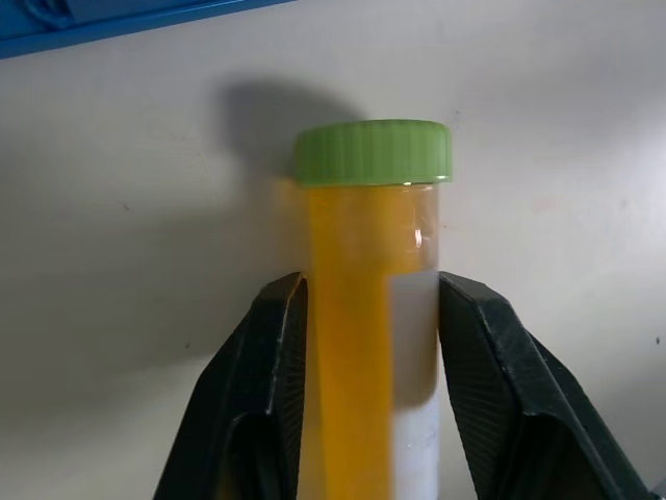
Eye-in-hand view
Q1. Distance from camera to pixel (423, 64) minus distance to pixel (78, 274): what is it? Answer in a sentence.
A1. The camera's distance to pixel (423, 64) is greater than its distance to pixel (78, 274) by 0.025 m.

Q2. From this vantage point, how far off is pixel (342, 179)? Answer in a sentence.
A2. Measured from the camera, pixel (342, 179) is 0.089 m away.

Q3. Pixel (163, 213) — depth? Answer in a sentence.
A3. From where the picture was taken, pixel (163, 213) is about 0.088 m away.

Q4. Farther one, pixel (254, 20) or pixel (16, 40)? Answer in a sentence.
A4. Between pixel (254, 20) and pixel (16, 40), the more distant from the lens is pixel (254, 20).

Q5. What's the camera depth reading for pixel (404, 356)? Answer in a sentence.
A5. Looking through the camera, pixel (404, 356) is about 0.093 m away.

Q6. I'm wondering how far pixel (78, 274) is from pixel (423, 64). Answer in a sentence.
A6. Pixel (423, 64) and pixel (78, 274) are 0.097 m apart.

